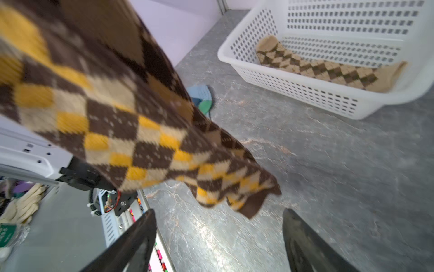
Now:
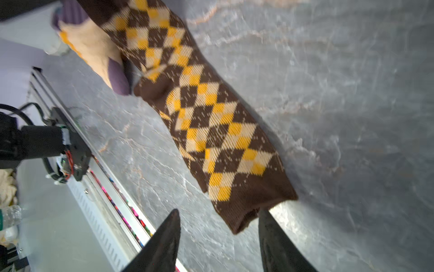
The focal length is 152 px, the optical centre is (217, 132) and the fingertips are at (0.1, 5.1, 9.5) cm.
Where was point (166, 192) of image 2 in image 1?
[195, 242]
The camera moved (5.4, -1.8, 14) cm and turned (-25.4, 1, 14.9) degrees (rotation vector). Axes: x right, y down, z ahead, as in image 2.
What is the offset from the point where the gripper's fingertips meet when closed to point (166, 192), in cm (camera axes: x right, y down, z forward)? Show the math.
Same point in image 1: (195, 242)
Lens distortion: small, but non-square pixels can throw off triangulation
Depth by eye ≈ 20.6 cm
Right of the camera ≈ -6.9 cm
Down from the camera ≈ 7.6 cm
From the fingertips = (right, down, depth) − fingertips = (-6.9, 7.6, 20.6) − (0.1, 5.1, 9.5) = (-7.0, 2.5, 11.1) cm
If I closed now, would that point be between the fingertips? no
